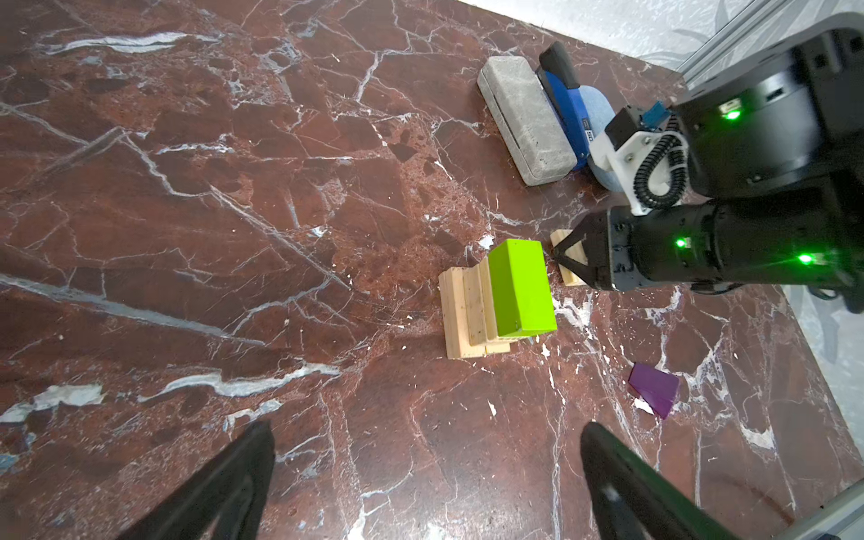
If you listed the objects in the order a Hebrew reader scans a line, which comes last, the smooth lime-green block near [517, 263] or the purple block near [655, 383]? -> the smooth lime-green block
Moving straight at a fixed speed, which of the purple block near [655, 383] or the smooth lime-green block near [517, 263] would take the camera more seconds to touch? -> the purple block
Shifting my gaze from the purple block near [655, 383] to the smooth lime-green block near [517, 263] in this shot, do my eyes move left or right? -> left
